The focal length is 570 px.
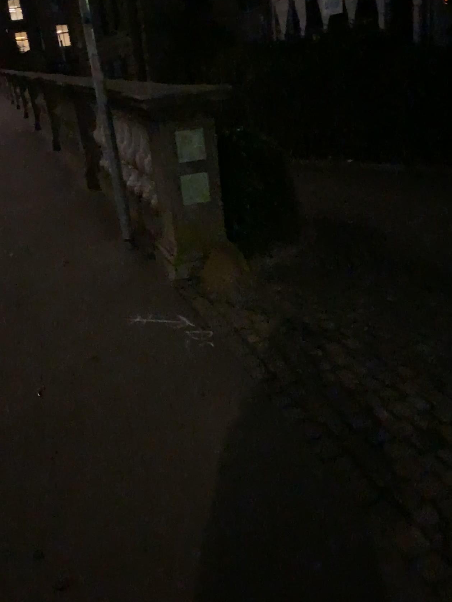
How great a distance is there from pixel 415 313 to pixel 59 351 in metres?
1.88

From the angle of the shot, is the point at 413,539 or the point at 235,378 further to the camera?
the point at 235,378

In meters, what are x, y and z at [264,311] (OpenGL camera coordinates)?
(0.21, -0.05, -3.08)

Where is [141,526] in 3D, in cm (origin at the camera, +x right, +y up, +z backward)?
(-26, -69, -174)

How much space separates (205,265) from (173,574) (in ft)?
6.89

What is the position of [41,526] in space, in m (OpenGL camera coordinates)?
(-0.58, -0.70, -1.78)

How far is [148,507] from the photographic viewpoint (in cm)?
181

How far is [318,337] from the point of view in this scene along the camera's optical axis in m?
2.78

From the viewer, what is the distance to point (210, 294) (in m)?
3.27

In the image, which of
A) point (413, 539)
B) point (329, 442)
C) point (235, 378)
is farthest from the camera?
point (235, 378)

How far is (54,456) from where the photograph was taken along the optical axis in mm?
2084

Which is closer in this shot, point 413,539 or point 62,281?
point 413,539

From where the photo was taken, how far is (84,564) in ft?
5.35

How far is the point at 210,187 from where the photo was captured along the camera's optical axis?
11.1 feet

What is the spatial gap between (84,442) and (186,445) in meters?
0.40

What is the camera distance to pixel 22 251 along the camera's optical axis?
14.3 feet

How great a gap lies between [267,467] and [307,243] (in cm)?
281

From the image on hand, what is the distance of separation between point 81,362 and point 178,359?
466 millimetres

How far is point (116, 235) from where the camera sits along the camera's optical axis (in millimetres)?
4391

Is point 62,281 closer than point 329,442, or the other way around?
point 329,442

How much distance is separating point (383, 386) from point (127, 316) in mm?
1416

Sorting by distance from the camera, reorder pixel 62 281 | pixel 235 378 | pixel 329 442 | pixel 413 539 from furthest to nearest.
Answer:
pixel 62 281 → pixel 235 378 → pixel 329 442 → pixel 413 539

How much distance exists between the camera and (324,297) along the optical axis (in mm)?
3300
